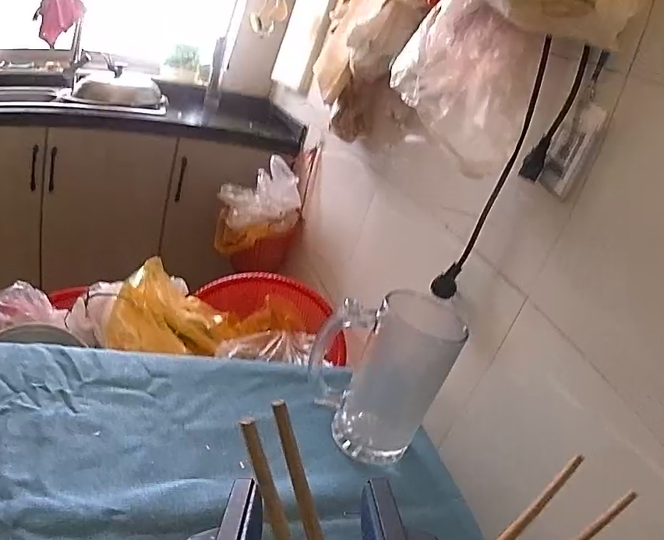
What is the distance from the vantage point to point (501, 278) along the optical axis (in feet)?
1.916

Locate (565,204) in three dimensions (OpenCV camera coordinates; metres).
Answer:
(0.265, -0.085, 0.503)

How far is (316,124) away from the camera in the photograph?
4.133 feet

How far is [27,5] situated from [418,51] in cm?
165.6

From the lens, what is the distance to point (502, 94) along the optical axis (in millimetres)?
561

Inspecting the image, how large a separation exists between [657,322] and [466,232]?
1.051 feet

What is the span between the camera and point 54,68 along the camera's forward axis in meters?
1.449

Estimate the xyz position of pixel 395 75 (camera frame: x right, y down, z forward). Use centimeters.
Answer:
(8.3, -25.9, 59.4)

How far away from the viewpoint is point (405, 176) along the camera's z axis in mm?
829

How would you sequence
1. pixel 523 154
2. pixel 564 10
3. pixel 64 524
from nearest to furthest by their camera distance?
pixel 64 524
pixel 564 10
pixel 523 154

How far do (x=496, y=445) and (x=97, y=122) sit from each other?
3.890ft

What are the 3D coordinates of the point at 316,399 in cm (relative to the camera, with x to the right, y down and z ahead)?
(-1.6, 13.3, 48.5)

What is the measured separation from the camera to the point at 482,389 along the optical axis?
0.584 meters

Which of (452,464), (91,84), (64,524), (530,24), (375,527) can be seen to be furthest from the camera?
(91,84)

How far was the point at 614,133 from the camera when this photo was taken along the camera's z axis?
44.4cm

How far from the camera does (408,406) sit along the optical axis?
40.9 centimetres

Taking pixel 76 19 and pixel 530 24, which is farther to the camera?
pixel 76 19

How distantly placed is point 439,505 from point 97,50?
1818 mm

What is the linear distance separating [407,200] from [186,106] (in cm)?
98.2

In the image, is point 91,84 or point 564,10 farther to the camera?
point 91,84

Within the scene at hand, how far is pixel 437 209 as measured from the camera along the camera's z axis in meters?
0.729

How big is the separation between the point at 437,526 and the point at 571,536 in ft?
0.561
